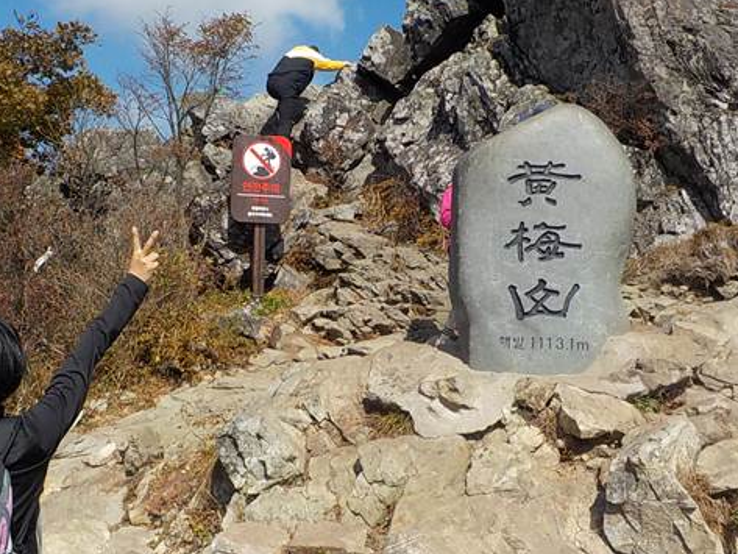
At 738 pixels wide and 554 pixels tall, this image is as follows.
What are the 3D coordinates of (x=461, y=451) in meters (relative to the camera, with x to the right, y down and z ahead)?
(0.57, 1.09, 4.77)

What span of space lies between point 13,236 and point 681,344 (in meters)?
7.43

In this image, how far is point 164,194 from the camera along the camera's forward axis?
11499 mm

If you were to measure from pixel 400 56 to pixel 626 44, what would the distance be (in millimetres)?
4980

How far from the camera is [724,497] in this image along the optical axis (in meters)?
4.23

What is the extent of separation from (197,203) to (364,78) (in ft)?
15.8

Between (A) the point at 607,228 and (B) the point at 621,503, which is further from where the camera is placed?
(A) the point at 607,228

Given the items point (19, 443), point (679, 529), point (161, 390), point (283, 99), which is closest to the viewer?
point (19, 443)

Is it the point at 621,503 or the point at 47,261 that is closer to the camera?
the point at 621,503

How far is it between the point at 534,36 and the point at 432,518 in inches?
394

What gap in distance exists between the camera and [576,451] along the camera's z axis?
15.7 feet

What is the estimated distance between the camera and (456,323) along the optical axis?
595 cm

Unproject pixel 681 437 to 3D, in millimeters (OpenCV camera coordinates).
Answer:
(1723, 887, 4313)

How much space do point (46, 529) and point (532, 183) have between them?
420 centimetres

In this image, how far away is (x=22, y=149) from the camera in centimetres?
1186

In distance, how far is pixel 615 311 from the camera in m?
5.66

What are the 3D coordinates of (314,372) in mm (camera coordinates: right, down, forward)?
(-435, 747, 5886)

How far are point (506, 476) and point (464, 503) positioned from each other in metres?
0.38

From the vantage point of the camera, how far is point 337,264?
10818mm

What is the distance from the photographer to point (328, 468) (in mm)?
4909

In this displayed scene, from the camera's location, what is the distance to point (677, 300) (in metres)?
8.38

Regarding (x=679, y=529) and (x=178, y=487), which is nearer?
(x=679, y=529)

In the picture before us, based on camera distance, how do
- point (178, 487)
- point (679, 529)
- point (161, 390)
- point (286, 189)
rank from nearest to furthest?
point (679, 529) < point (178, 487) < point (161, 390) < point (286, 189)
